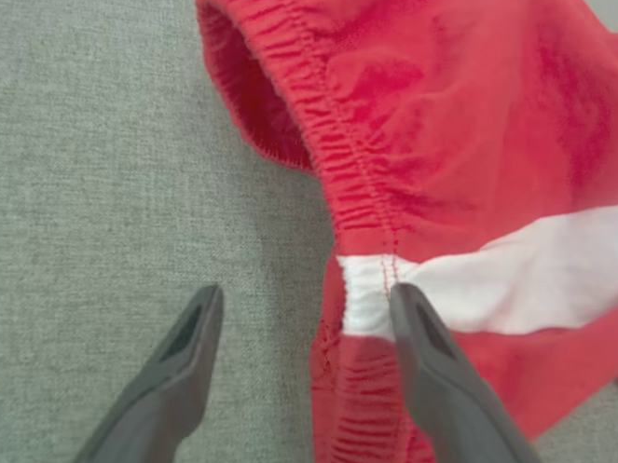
Q: What's the z-distance of point (212, 213) from the camera? Measure in centimetres. No need to be exact. Use a full sentence.
A: Point (212, 213) has a depth from the camera of 16 cm.
Q: Work out how far point (420, 360) is from the camera's viewpoint. Measure in centimetres. No need to be exact. Use a full sentence.
A: The image puts point (420, 360) at a depth of 8 cm.
Q: how far point (123, 318) from point (542, 312)
Measure in centimetres. No need to be exact. Use a full sentence.
A: The Euclidean distance from point (123, 318) to point (542, 312) measures 13 cm.
